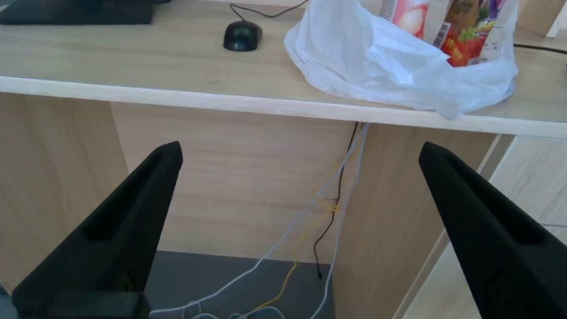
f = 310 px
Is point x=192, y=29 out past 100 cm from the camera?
No.
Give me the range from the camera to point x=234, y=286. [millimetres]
1213 mm.
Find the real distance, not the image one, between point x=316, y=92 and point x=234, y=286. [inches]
41.2 in.
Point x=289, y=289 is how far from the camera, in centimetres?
121.5 cm.
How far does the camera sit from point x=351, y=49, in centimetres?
32.1 cm.
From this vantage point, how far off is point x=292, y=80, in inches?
15.7 in.
